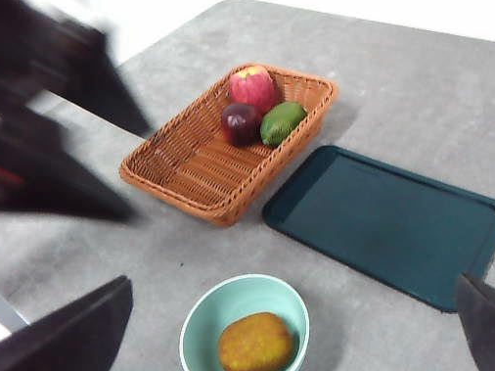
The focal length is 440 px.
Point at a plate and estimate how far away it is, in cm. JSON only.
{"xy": [388, 226], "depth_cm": 52.6}
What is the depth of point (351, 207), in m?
0.555
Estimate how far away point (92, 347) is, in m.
0.102
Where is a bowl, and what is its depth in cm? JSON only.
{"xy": [202, 325], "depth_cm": 43.6}
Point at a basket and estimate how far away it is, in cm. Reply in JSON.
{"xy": [199, 169], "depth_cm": 63.5}
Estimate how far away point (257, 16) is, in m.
0.971
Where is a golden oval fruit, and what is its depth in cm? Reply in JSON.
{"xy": [254, 346], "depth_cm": 40.7}
